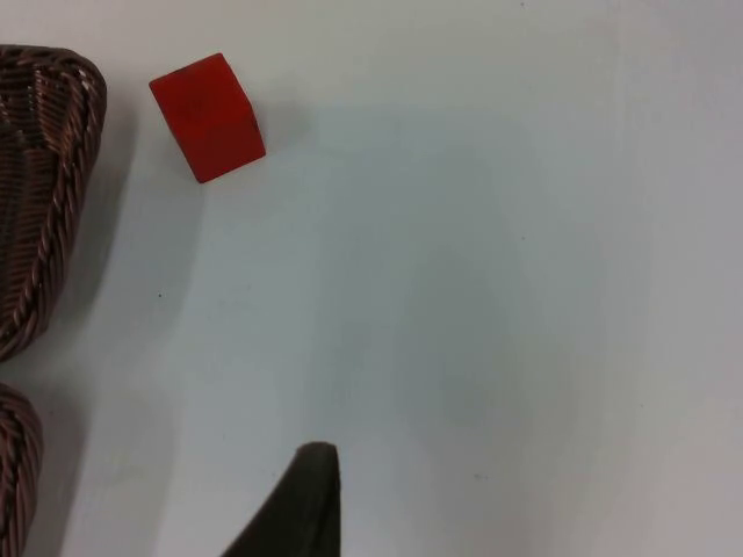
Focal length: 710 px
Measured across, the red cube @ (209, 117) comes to 0.05 m.
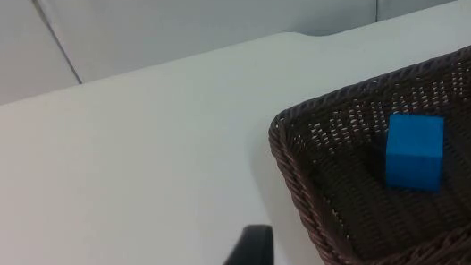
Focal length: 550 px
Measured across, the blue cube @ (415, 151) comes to 0.05 m.
